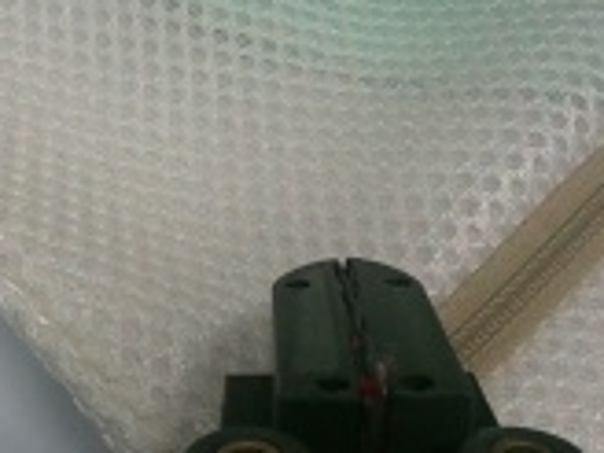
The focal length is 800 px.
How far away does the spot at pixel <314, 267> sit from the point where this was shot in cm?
10.0 cm
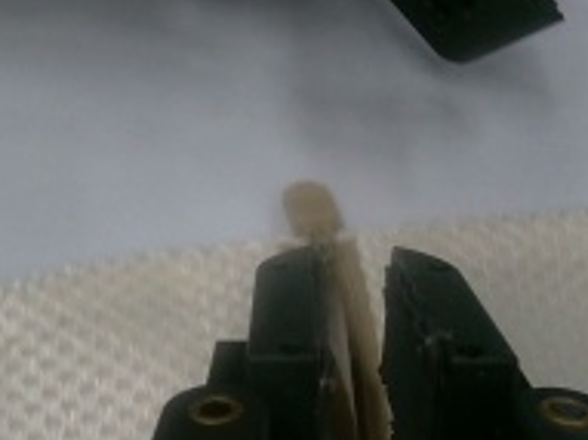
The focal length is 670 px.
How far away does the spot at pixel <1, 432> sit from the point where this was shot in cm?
12.6 cm
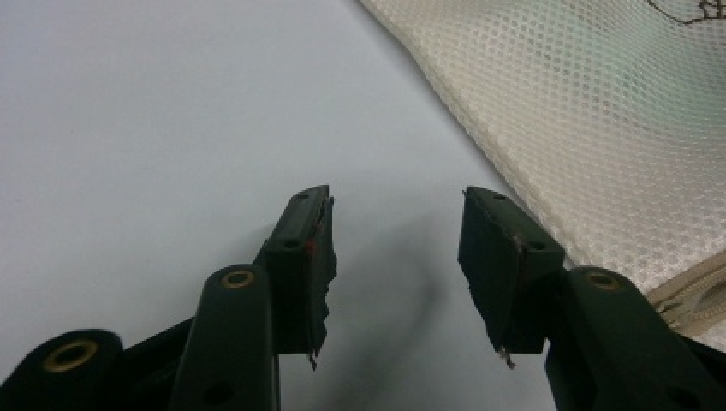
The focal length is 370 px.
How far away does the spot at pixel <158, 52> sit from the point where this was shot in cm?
17.1 cm
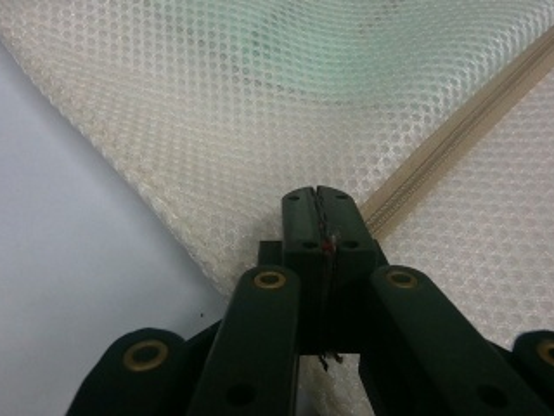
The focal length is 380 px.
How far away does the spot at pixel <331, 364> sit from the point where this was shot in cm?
8.5 cm
